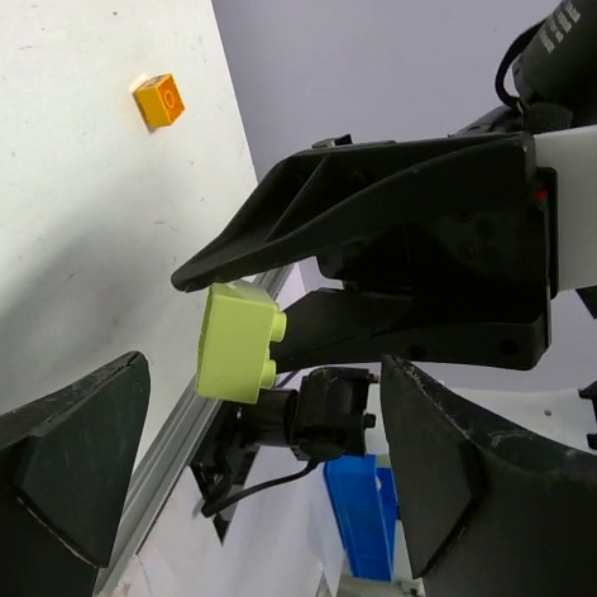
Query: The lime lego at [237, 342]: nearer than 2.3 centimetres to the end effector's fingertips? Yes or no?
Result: Yes
